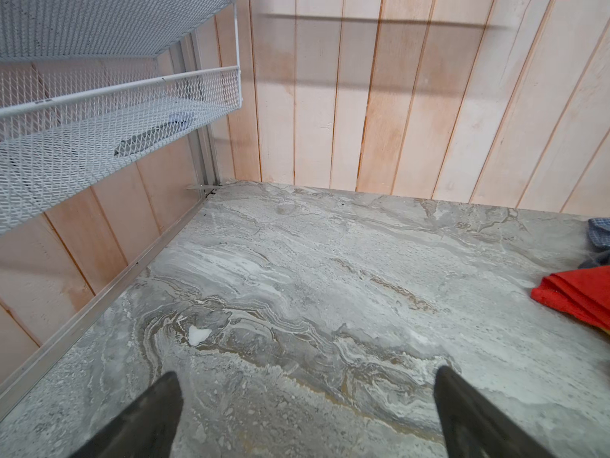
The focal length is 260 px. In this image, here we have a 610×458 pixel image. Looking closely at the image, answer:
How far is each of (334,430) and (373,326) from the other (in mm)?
91

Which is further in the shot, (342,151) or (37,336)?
(342,151)

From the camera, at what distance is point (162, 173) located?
39.5 centimetres

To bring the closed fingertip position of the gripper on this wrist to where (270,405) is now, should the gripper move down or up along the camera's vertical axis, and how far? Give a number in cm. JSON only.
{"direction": "down", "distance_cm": 7.0}

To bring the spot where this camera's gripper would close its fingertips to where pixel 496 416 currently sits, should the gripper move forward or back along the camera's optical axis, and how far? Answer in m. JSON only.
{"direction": "back", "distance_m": 0.027}

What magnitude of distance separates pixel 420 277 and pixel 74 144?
326 millimetres

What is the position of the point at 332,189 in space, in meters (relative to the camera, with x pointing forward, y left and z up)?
(0.473, -0.050, 0.068)

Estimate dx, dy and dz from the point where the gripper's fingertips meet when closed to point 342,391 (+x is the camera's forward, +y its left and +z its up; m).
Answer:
(0.103, -0.029, -0.065)

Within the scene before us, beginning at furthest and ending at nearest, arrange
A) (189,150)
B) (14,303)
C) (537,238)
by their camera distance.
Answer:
(189,150) → (537,238) → (14,303)

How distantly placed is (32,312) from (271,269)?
244 mm

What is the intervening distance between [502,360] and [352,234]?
0.200 meters

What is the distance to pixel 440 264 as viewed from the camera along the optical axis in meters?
0.310

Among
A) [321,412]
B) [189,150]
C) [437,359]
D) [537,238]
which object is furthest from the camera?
[189,150]

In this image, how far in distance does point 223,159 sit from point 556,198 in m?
0.575

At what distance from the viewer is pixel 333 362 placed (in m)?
0.215

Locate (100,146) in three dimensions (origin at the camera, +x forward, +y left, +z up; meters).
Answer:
(0.185, 0.145, 0.055)

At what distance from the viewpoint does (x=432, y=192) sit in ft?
1.457

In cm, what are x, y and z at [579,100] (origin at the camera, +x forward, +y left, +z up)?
(34.9, -37.7, 16.5)

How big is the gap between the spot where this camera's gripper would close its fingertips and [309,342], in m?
0.143

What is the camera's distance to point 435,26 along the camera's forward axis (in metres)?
0.342

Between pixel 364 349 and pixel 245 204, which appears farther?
pixel 245 204

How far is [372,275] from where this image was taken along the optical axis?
0.294 metres

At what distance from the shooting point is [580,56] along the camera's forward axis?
0.328 m

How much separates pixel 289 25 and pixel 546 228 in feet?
1.528

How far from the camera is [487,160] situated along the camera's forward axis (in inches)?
15.92

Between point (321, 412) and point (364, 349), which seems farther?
point (364, 349)

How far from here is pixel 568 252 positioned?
0.328 metres
